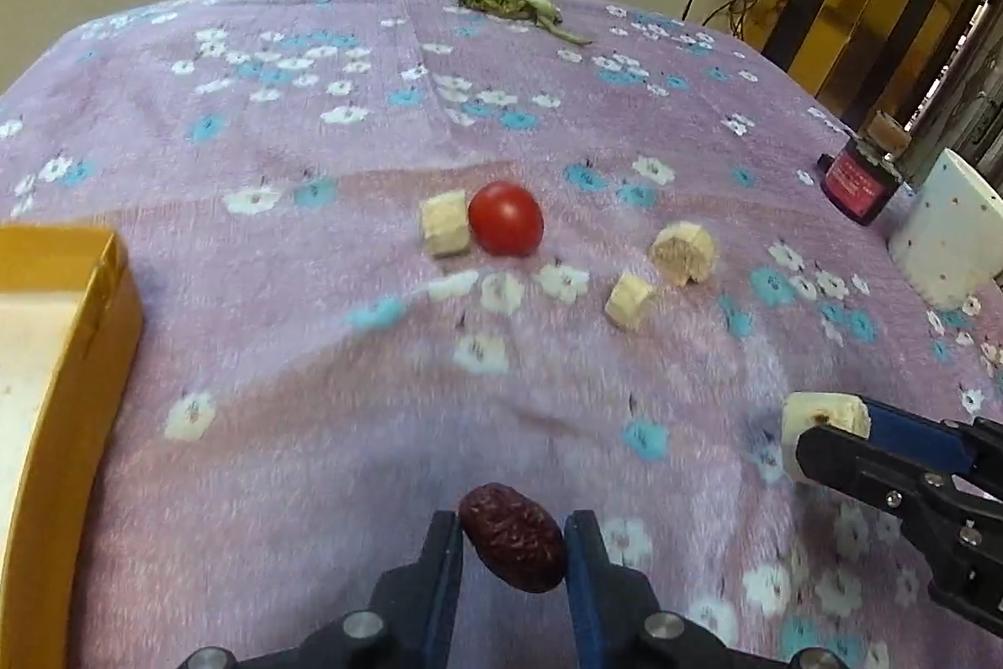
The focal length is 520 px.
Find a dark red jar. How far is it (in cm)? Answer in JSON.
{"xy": [862, 179], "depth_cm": 30.4}
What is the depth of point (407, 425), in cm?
16.3
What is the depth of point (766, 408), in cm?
19.7
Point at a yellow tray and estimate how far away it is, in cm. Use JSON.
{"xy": [98, 352], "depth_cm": 12.6}
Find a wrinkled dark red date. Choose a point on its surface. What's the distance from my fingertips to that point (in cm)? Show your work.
Where the fingertips would meet: pixel (508, 526), depth ~ 13.1 cm
Wrinkled dark red date: pixel (513, 547), depth ~ 11.0 cm
Ahead = object depth - fingertip depth = 11.0 - 13.1 = -2.1 cm
Right of the fingertips ~ 0.1 cm
Down from the fingertips ~ -0.1 cm
Total distance = sqrt(ahead**2 + right**2 + down**2) = sqrt((-2.1)**2 + 0.1**2 + (-0.1)**2) = 2.1 cm
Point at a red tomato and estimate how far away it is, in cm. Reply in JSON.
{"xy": [506, 217], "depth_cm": 19.4}
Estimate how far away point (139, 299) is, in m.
0.16
